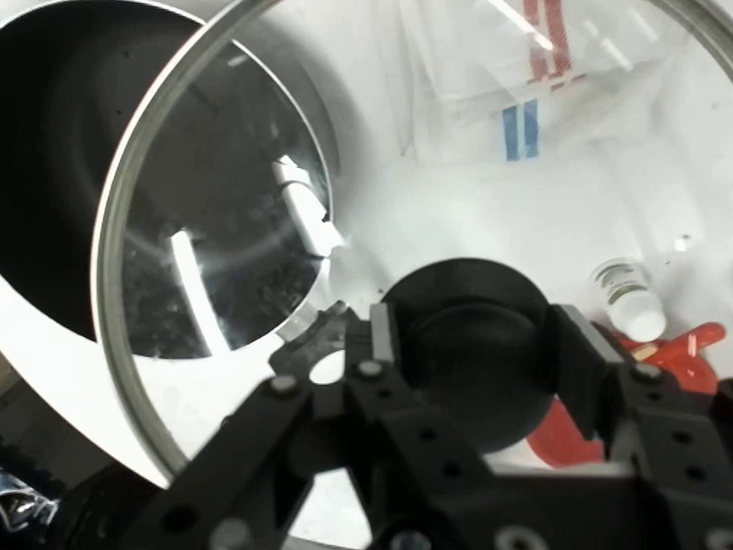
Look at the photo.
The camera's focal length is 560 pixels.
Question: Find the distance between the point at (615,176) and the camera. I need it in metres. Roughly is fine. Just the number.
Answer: 0.43

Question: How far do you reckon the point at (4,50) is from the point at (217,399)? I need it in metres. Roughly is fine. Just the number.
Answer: 0.35

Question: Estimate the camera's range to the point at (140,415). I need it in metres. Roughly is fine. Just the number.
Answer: 0.21

